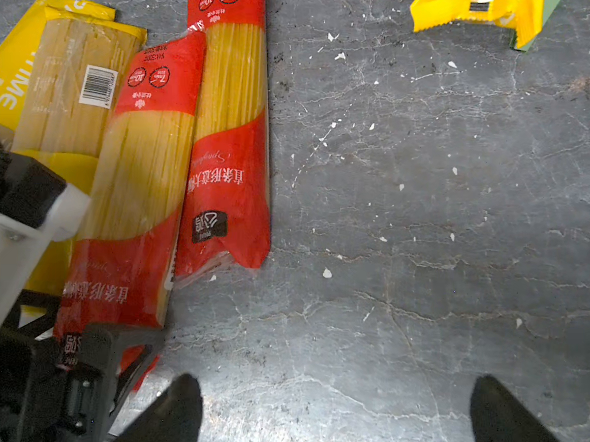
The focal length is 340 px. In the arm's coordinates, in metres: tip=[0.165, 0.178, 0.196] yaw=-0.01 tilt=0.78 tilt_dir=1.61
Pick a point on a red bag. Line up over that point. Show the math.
Red bag: at (146, 165)
Going straight down, the gripper lands at: (355, 341)
Offset right in the image ≈ -0.172 m
Offset up in the image ≈ 0.129 m
Image right, in the arm's axes = (cos(yaw), sin(yaw)) = (cos(-0.01), sin(-0.01)) = (1.000, -0.010)
Image up, in the arm's axes = (-sin(yaw), cos(yaw)) = (0.010, 1.000)
Move = offset right * image right + offset up * image up = -0.172 * (1.000, -0.010) + 0.129 * (0.010, 1.000) = (-0.171, 0.131) m
New position = tip + move = (0.165, 0.178) + (-0.171, 0.131) = (-0.006, 0.309) m
Length of the move = sqrt((-0.171)^2 + 0.131^2) = 0.215 m
Lined up before moving (within 0.02 m)? 0.215 >= 0.02, so no
